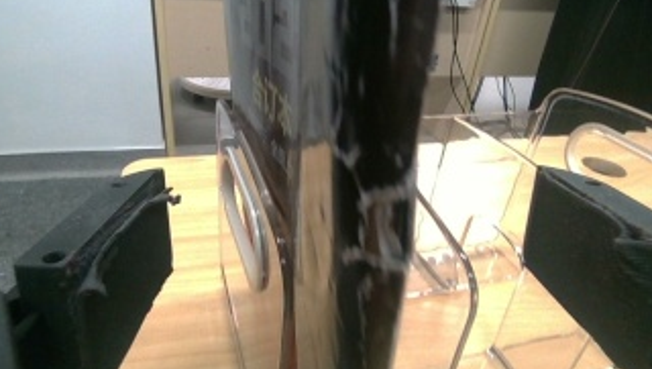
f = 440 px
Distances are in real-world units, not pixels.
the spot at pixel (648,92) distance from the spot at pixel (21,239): 76.0 inches.
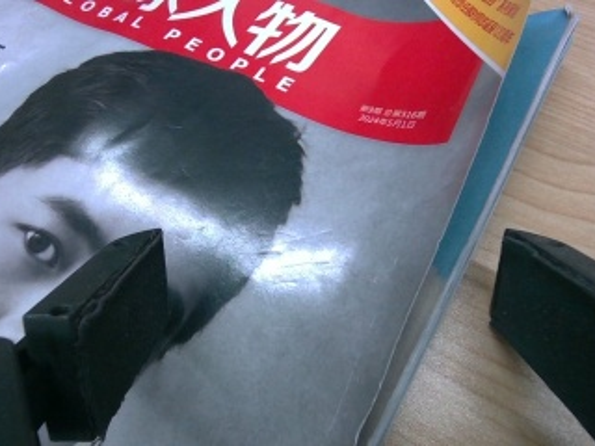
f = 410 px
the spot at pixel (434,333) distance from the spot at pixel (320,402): 1.3 inches.
